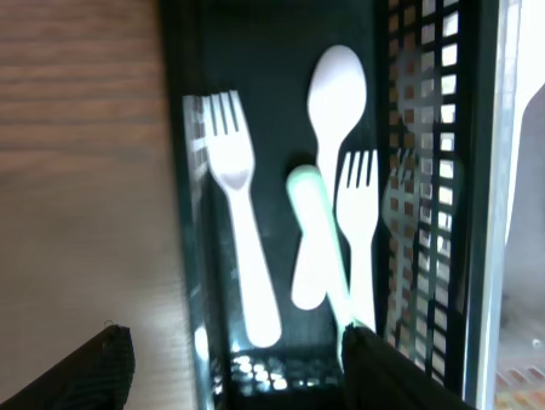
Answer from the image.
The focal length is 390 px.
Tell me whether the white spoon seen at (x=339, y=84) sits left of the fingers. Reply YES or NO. NO
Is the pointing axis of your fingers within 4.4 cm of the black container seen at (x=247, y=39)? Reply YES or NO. NO
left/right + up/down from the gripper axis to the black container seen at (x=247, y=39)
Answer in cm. 1.0 to the right; 6.0 up
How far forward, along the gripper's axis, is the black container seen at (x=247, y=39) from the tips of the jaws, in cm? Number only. 17.7
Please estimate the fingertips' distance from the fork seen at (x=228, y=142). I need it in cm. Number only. 15.6
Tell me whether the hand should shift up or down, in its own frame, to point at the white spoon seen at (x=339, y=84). up
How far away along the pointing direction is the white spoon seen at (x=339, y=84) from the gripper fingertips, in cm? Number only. 16.8
